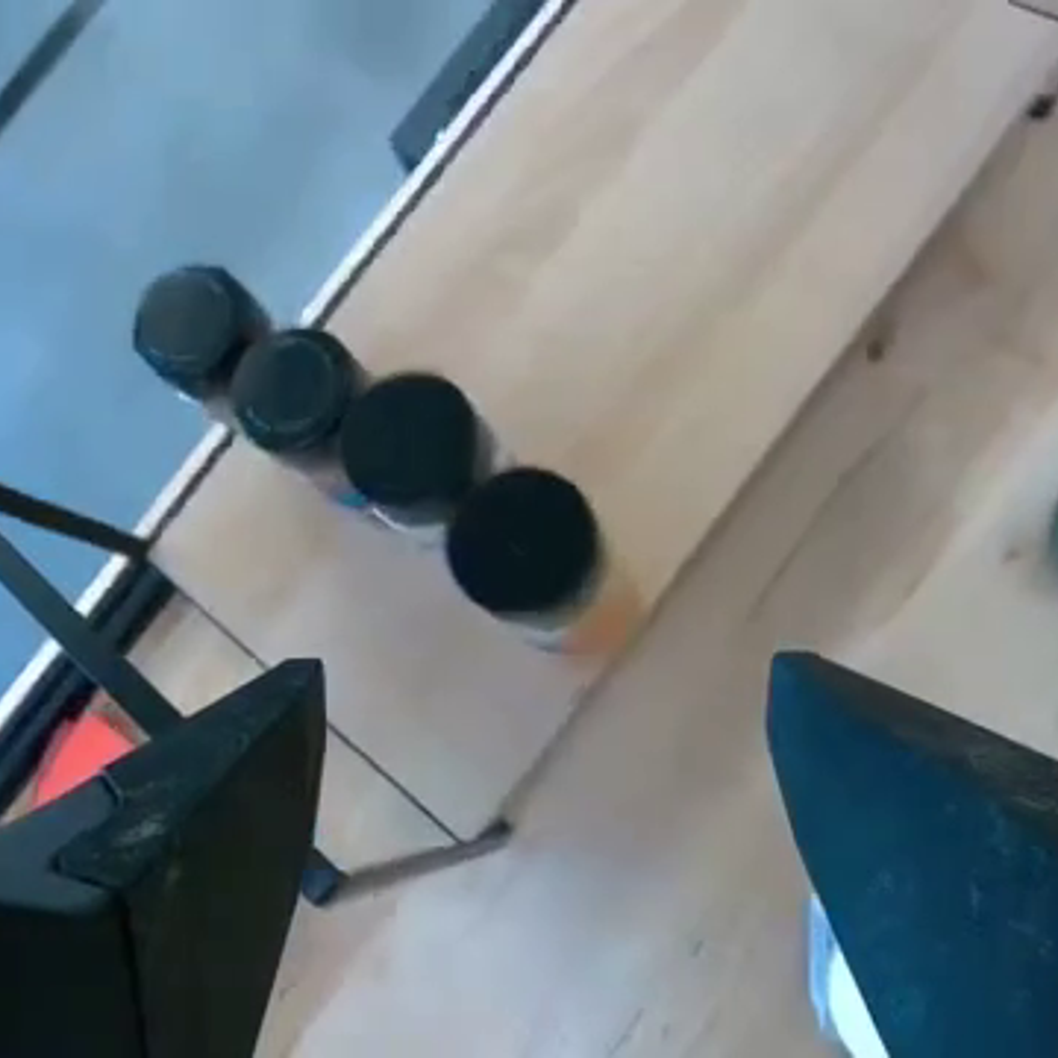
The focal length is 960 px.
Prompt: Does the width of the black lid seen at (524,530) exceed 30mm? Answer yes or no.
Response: Yes

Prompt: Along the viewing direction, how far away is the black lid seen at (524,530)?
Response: Somewhere near 10.5in.

